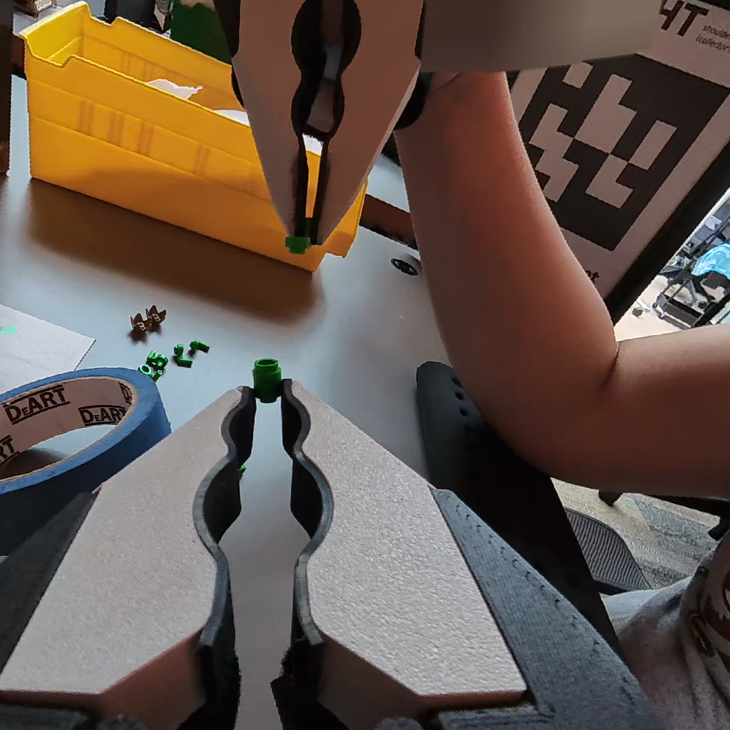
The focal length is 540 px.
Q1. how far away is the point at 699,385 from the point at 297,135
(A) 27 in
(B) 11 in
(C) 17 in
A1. B

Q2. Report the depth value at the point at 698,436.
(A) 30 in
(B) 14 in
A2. B

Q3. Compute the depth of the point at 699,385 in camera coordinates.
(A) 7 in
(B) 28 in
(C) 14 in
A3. C

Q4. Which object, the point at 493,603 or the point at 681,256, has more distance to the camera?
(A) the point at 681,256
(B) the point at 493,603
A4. A

